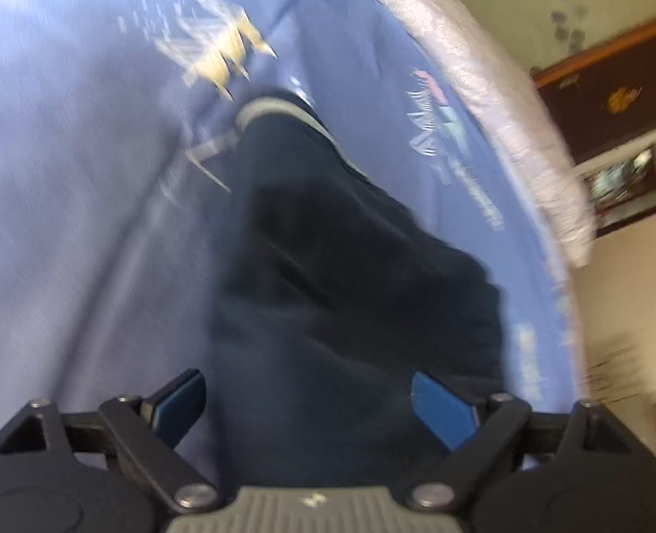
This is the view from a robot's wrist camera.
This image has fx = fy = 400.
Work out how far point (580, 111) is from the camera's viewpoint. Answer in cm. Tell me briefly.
Along the camera's viewing axis, point (580, 111) is 207.3 centimetres out.
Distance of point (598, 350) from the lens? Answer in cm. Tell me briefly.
Point (598, 350) appears at a camera distance of 163.9 centimetres.
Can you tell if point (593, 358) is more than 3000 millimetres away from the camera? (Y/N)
N
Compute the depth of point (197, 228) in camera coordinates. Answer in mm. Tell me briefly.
Along the camera's viewing axis, point (197, 228) is 196 millimetres out.
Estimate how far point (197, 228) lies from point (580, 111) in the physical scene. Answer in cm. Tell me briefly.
The 3D distance between point (580, 111) and point (197, 228) comes to 271.3 centimetres.
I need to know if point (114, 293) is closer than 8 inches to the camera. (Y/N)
Y
